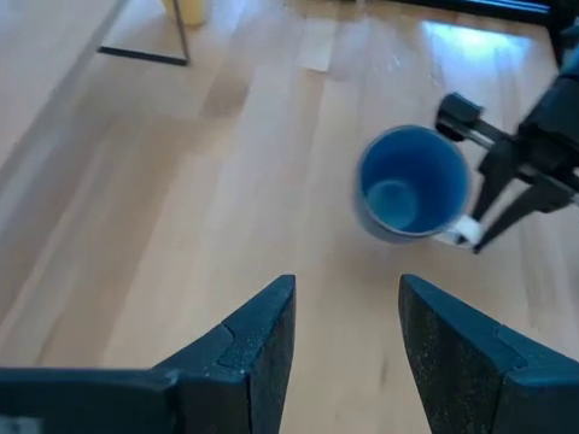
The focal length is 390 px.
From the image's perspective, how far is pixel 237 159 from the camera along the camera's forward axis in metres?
0.44

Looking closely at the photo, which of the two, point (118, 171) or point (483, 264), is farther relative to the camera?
point (118, 171)

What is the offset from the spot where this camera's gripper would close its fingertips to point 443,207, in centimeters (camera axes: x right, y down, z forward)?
(11.3, -2.8, 21.3)

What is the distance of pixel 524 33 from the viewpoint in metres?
0.58

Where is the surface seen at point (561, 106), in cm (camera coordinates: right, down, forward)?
(19.7, -8.0, 27.1)

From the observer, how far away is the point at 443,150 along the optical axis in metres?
0.32

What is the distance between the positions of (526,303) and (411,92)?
294 millimetres

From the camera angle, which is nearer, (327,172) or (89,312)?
(89,312)

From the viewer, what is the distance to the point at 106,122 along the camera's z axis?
1.518 ft

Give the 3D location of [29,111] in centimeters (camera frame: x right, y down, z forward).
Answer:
(-17.6, -7.2, 27.3)

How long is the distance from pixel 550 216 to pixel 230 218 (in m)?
0.35

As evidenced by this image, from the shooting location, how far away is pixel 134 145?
44.8 cm

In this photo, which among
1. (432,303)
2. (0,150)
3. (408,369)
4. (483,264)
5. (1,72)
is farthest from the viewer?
(483,264)

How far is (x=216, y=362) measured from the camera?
60 mm

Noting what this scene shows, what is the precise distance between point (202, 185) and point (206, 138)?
0.07 m

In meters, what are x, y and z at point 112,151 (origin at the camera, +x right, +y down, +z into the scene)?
(-0.195, -0.073, 0.442)

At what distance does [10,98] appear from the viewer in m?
0.28

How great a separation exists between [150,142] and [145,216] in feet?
0.32

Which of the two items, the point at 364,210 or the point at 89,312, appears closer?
the point at 364,210

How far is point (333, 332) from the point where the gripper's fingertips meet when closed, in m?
0.25

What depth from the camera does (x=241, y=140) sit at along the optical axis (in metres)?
0.46

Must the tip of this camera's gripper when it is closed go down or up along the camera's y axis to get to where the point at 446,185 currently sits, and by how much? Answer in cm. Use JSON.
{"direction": "up", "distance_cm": 4.7}

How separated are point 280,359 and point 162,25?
0.58 m

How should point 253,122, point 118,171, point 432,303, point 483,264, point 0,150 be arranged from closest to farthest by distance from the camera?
point 432,303, point 0,150, point 483,264, point 118,171, point 253,122

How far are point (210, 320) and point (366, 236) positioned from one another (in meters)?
0.17

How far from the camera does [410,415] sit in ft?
1.03

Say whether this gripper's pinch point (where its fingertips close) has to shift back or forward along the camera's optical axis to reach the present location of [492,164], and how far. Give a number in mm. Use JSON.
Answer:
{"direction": "forward", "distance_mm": 194}
